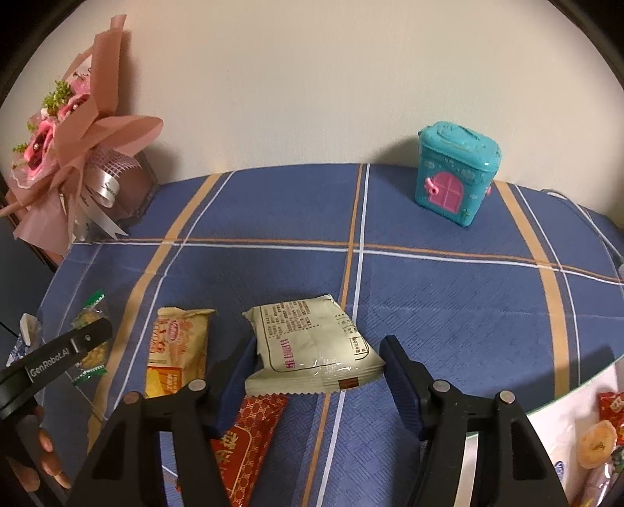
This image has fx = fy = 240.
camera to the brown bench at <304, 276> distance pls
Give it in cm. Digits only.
not in this picture
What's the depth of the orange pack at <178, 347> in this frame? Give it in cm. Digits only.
14.1
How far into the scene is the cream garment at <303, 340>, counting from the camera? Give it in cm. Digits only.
not found
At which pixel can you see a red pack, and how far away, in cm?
<242, 437>, 12.7 cm
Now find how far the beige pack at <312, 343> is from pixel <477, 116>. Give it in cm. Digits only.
32.3
